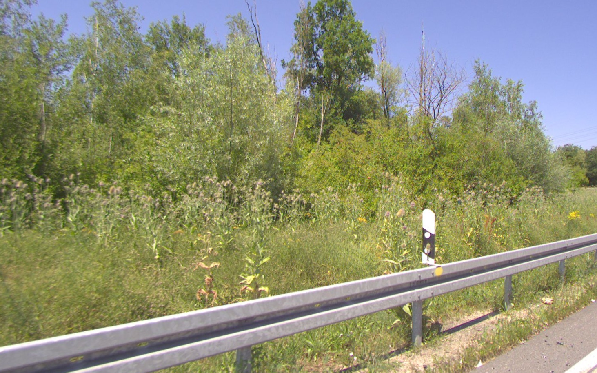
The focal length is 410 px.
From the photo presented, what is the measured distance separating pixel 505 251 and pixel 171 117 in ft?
30.0

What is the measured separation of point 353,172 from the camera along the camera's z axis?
52.2 ft

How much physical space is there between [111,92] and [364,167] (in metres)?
10.9

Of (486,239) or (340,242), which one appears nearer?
(340,242)

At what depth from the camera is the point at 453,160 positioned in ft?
69.6

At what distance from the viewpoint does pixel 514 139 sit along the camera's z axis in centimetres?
2379

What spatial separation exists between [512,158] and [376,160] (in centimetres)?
912

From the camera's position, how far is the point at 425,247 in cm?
696

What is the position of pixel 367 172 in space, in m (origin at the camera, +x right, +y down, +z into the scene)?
(2.78, -0.54, 16.18)

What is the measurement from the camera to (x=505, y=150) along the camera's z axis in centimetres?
2384

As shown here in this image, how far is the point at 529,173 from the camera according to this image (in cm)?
2351

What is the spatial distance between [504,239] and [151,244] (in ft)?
24.4

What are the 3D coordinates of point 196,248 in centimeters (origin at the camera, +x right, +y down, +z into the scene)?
(-155, 92, 632)

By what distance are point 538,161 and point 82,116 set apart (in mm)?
24138

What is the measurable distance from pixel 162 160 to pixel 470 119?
26810 mm

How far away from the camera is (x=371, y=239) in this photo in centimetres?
624

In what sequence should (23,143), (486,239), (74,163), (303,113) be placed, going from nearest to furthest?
1. (486,239)
2. (23,143)
3. (74,163)
4. (303,113)

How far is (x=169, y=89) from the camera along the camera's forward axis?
452 inches

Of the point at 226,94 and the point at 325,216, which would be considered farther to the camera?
the point at 226,94

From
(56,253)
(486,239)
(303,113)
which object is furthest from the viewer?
(303,113)

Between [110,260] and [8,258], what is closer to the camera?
[8,258]

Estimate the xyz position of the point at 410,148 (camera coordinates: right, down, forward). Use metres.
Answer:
(5.25, -1.70, 18.63)

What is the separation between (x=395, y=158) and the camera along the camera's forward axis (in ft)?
61.2
